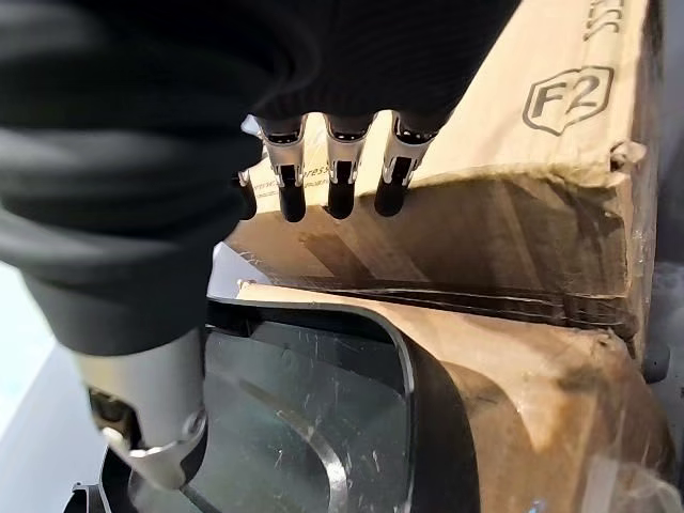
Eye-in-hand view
**how much further back is pixel (571, 168) compared to pixel (144, 423)
I need it in cm. Reply in plain English.**
The offset in depth of pixel (571, 168) relative to pixel (144, 423) is 4 centimetres.

**For this image, is pixel (515, 481) less than 6.7 centimetres away from the camera?**
No

**Do you think pixel (622, 76) or pixel (595, 473) is closer to the camera? Reply in plain English.**
In the comparison between pixel (622, 76) and pixel (595, 473), the closer to the camera is pixel (622, 76).

**Of pixel (84, 68) and pixel (120, 434), is the latter farther from the camera?**
Yes

**Can you measure pixel (622, 76) to pixel (515, 481)? I need it in cm. Reply in plain English.**
A straight line from pixel (622, 76) to pixel (515, 481) would be 16 centimetres long.

**Give an estimate of the distance between pixel (571, 168) and pixel (595, 473). I need it in cm. Reply in plain English.**
distance from pixel (571, 168) to pixel (595, 473) is roughly 12 centimetres

**Between pixel (144, 423) and pixel (84, 68), how far is it? I need it in cm. Reply in plain English.**
Pixel (84, 68) and pixel (144, 423) are 7 centimetres apart.

